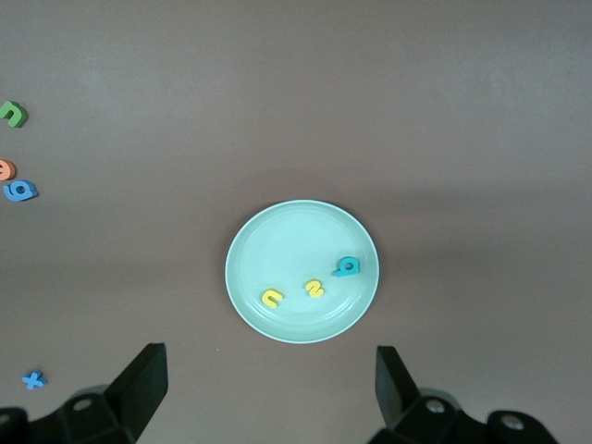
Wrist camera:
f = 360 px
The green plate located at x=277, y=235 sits 468 millimetres from the camera.
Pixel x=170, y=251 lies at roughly 476 millimetres from the camera.
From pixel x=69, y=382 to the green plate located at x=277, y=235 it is 386 millimetres.
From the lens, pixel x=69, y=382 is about 525 millimetres away.
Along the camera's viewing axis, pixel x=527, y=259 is 486 millimetres out.
